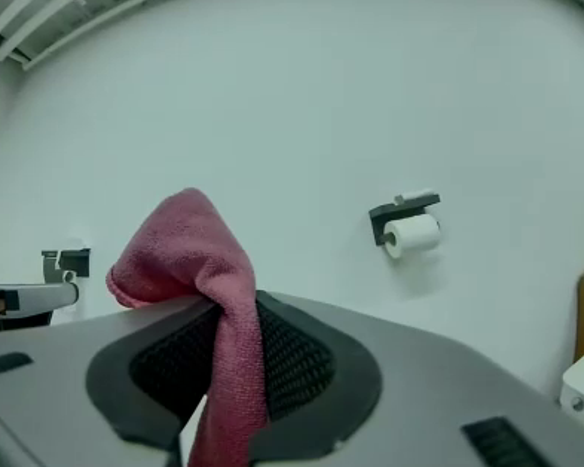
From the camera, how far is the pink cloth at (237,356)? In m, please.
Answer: around 0.098m
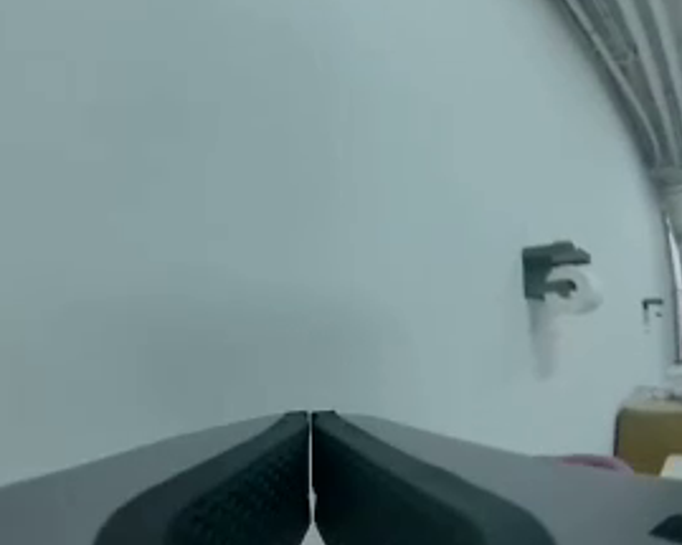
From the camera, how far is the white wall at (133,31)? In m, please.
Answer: around 0.269m
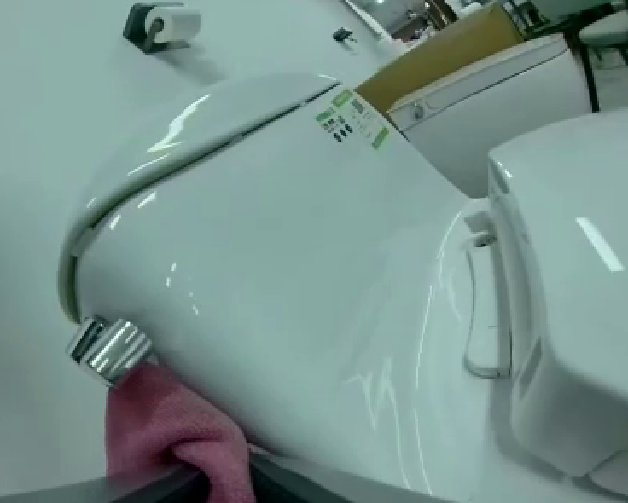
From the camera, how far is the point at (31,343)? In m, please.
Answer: around 0.183m
